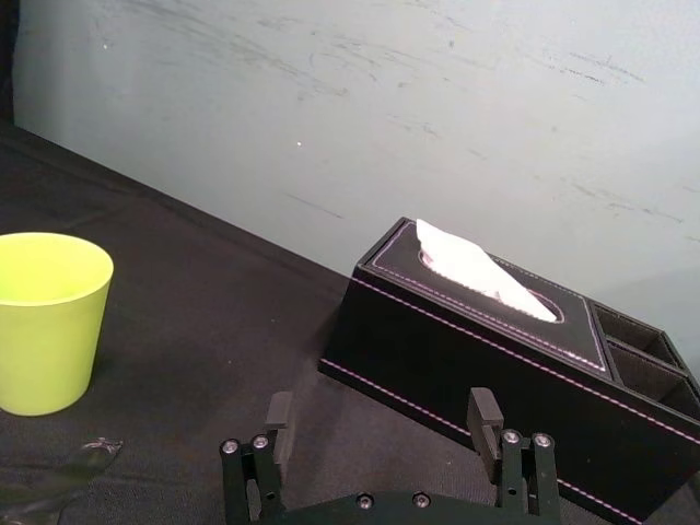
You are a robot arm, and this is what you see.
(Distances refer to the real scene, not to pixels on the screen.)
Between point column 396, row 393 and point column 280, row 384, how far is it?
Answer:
3.2 inches.
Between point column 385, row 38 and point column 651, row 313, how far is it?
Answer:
21.3 inches.
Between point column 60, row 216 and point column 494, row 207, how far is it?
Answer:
20.9 inches.
